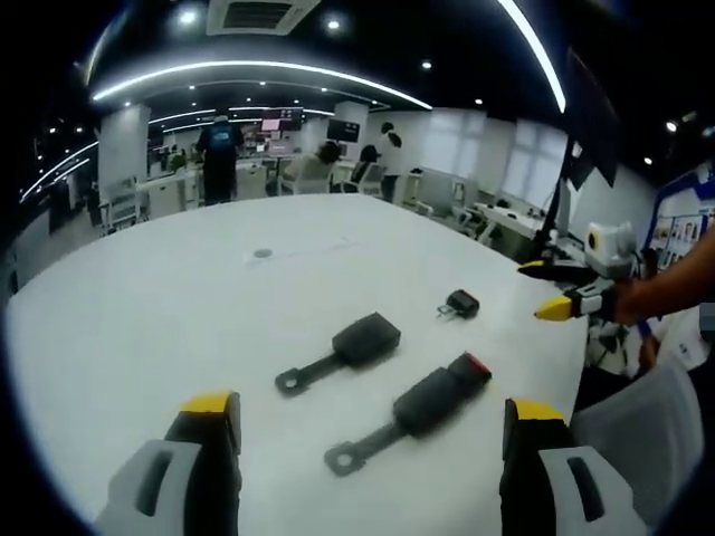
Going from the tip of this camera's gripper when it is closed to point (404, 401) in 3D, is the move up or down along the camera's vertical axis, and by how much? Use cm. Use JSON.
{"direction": "down", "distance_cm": 5.1}

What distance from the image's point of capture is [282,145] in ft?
9.482

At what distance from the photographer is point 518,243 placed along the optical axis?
7.413 ft

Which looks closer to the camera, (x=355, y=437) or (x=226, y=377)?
(x=355, y=437)

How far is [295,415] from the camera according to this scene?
0.198 m

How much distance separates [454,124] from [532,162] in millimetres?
1914

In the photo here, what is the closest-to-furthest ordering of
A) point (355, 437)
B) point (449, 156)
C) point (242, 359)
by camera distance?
point (355, 437) < point (242, 359) < point (449, 156)

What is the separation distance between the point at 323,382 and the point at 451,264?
46.2cm

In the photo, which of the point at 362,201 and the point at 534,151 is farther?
the point at 534,151

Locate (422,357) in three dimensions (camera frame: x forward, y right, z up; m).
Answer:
(0.292, 0.070, -0.090)

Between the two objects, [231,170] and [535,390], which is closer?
[535,390]

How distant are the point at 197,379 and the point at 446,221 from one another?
2.795 metres

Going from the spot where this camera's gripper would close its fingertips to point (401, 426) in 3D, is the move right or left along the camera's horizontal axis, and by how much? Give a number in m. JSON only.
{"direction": "right", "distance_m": 0.029}

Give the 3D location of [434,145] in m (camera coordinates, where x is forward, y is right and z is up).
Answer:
(4.402, 1.445, 3.158)

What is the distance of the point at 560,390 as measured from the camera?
0.807ft

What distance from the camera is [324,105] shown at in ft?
16.442

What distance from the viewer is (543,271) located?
0.948 feet

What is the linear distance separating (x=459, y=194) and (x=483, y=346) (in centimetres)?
294.0

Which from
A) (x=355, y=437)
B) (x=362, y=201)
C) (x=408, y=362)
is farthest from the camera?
(x=362, y=201)

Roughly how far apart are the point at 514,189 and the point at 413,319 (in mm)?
4220

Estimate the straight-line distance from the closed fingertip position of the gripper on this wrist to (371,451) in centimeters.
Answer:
10.8

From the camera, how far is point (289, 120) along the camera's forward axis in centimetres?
264.8

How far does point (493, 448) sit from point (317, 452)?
0.582 ft

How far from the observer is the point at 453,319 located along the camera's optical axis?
0.374 metres

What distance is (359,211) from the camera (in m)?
0.924

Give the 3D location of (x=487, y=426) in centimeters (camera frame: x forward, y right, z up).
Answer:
(20.6, 13.2, -15.3)

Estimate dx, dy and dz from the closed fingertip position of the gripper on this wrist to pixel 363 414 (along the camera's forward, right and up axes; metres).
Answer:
(0.097, -0.008, -0.068)
